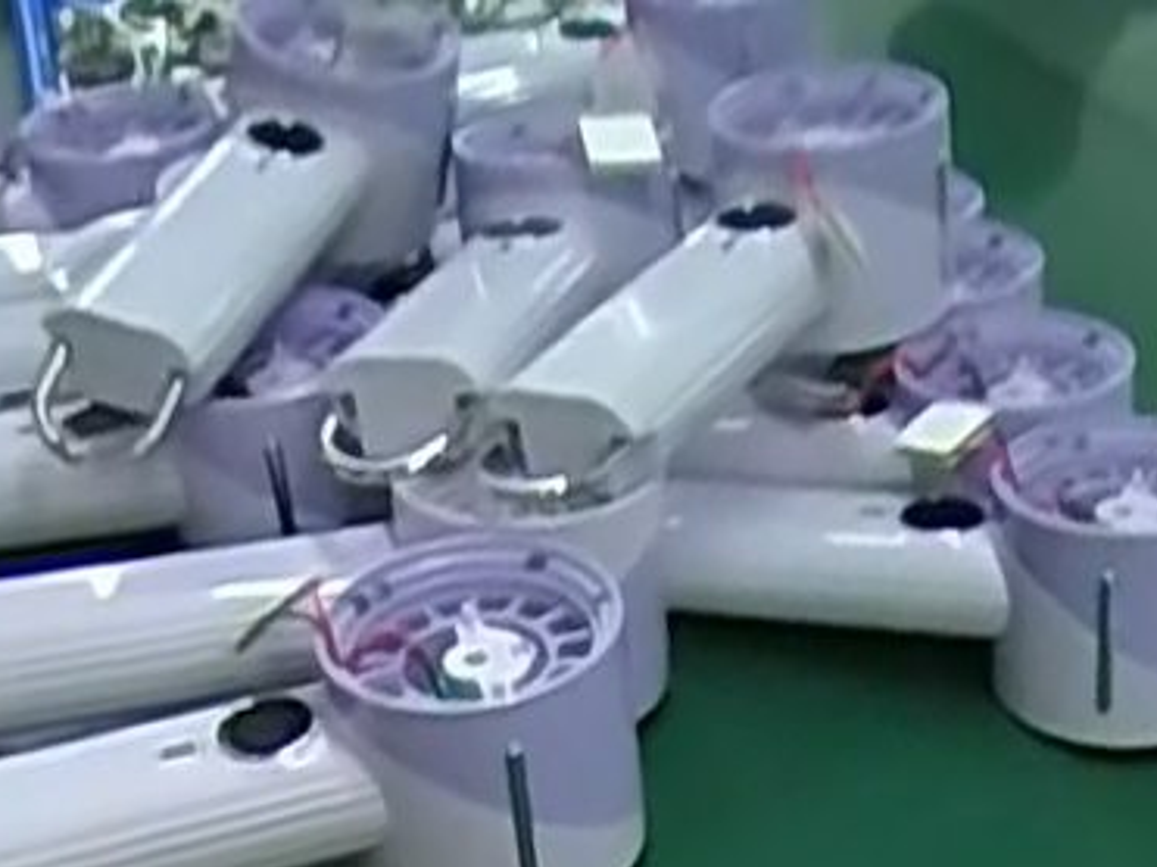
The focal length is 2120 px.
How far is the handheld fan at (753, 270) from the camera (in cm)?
50.4
